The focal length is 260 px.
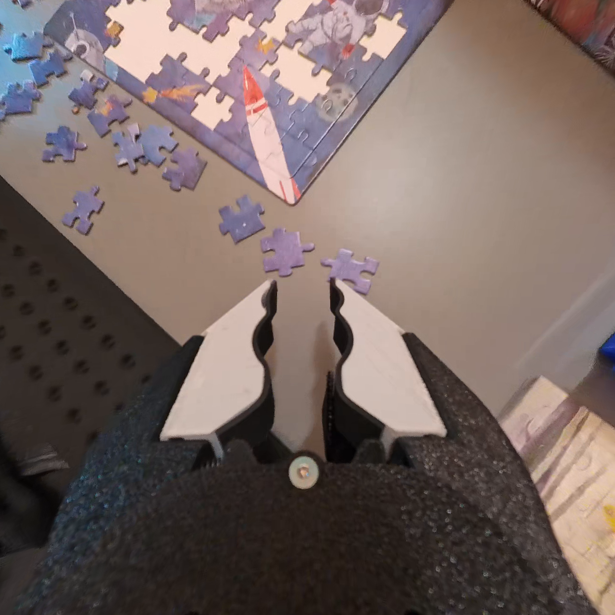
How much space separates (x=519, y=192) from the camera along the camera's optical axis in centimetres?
18.6

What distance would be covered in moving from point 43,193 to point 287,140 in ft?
0.711

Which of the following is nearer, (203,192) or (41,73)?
(203,192)

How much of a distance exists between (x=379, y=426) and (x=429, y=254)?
0.521 feet

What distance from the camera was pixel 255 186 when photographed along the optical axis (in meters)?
0.207

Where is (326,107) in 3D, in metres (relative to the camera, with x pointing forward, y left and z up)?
(0.207, -0.015, 0.160)

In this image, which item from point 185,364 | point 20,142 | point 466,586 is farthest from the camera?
point 20,142

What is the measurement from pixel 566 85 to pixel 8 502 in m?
0.485

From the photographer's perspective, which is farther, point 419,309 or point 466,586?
point 419,309

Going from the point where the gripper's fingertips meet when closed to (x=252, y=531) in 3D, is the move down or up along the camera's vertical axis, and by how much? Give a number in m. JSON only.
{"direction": "down", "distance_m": 0.053}

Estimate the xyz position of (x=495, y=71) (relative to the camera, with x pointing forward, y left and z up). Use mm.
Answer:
(197, -143, 180)

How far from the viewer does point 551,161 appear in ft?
0.611

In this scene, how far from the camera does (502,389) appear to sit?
6.86 inches

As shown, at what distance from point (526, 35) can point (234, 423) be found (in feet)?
1.077

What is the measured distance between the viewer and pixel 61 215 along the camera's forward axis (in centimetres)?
22.0

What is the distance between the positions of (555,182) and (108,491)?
0.934ft

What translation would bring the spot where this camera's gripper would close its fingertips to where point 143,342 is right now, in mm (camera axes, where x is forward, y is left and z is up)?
(34, 118, -41)

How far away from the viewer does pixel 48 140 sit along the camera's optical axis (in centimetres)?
22.8

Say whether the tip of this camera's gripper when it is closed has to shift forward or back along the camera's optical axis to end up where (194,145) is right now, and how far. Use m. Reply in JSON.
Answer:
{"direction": "forward", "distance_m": 0.064}

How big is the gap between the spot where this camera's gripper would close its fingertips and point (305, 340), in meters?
0.055

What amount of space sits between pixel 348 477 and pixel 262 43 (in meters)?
0.311

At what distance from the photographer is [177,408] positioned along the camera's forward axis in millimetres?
68

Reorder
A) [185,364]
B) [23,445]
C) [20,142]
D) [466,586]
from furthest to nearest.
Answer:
[20,142] → [23,445] → [185,364] → [466,586]

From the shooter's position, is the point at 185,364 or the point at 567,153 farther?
the point at 567,153

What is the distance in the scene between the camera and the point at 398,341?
9.1cm

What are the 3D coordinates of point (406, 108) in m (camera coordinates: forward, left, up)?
(0.201, -0.077, 0.155)

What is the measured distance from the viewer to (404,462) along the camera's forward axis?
6.0 centimetres
